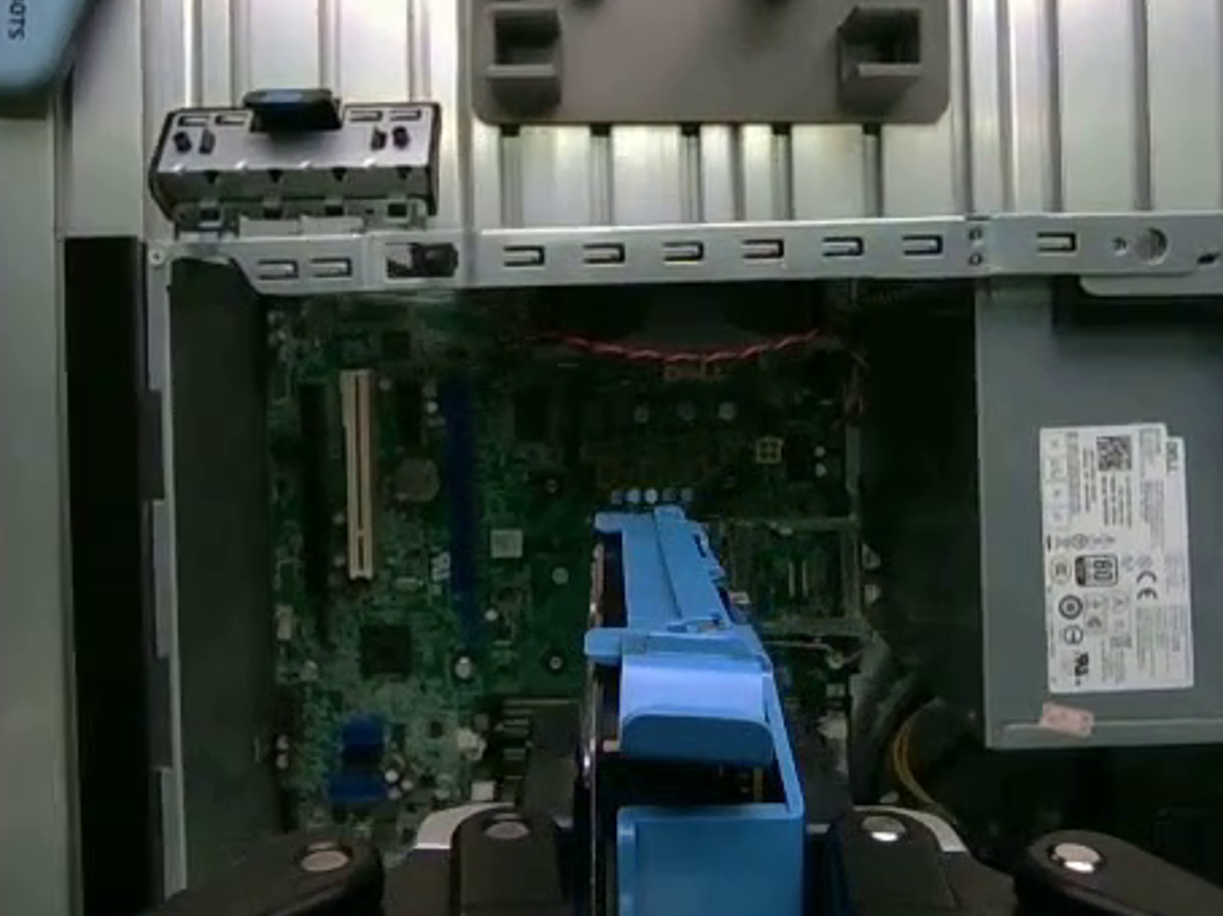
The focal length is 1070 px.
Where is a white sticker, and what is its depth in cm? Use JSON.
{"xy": [1116, 550], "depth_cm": 30.9}
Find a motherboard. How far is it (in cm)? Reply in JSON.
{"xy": [453, 437], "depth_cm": 44.7}
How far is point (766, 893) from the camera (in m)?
0.12
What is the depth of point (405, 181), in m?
0.34
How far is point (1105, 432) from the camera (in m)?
0.31
